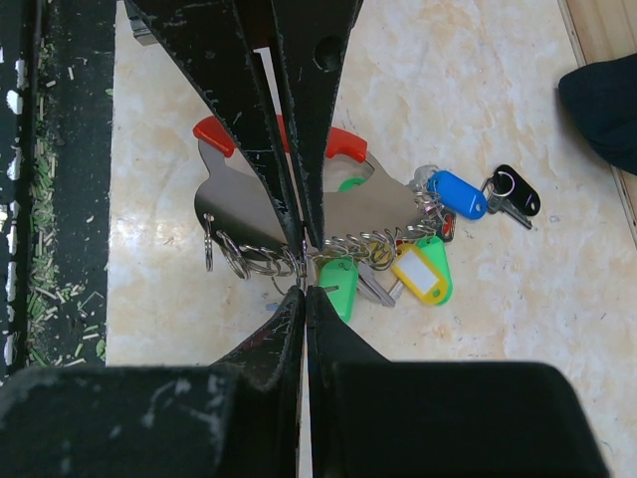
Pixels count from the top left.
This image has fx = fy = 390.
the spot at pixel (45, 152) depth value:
215 millimetres
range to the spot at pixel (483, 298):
278 millimetres
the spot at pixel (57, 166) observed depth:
217 millimetres
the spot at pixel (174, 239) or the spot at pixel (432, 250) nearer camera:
The spot at pixel (174, 239)
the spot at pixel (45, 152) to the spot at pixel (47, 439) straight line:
236 millimetres
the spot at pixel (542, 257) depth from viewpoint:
295 millimetres
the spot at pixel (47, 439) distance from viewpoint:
30 millimetres
